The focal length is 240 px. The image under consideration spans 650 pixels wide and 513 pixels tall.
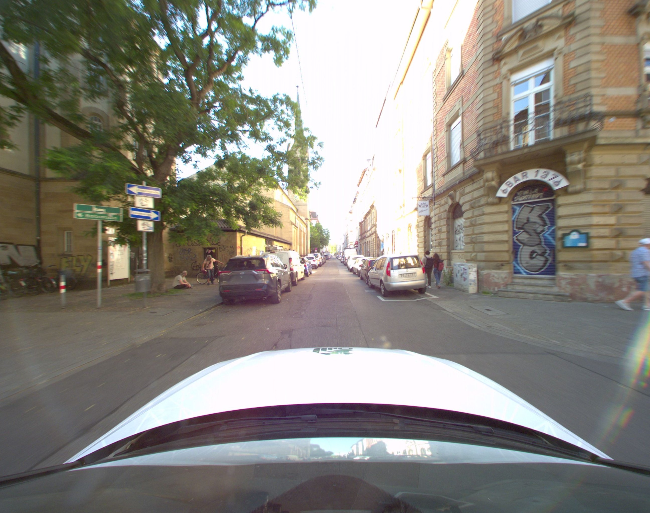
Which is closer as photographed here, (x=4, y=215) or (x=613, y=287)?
(x=613, y=287)

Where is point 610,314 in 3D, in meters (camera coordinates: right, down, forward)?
(6.66, 1.39, 5.76)

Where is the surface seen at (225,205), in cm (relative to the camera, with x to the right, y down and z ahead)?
(-392, -186, 914)

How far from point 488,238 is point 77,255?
1781 cm

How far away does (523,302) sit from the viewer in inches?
286

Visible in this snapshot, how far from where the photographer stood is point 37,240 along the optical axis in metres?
11.4

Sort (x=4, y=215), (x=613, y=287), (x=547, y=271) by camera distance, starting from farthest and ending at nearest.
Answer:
1. (x=4, y=215)
2. (x=547, y=271)
3. (x=613, y=287)

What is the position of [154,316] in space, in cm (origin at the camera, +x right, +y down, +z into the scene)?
(-458, 159, 637)

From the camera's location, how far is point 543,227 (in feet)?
26.4

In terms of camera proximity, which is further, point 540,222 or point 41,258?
point 41,258

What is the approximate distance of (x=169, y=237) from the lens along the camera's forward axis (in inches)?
340

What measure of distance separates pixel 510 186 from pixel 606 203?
2396mm

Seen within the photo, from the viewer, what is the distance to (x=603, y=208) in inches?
275

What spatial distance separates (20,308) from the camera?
24.0ft

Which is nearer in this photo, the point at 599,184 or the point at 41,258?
the point at 599,184

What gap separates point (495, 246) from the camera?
869 cm

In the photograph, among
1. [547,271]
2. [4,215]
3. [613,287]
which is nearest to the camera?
[613,287]

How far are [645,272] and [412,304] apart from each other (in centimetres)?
549

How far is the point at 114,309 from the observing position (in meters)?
6.99

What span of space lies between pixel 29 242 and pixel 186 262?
688cm

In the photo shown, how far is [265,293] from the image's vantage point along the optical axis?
7.48 m

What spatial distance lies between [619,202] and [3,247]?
22.3m

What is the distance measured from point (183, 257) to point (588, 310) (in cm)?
1966
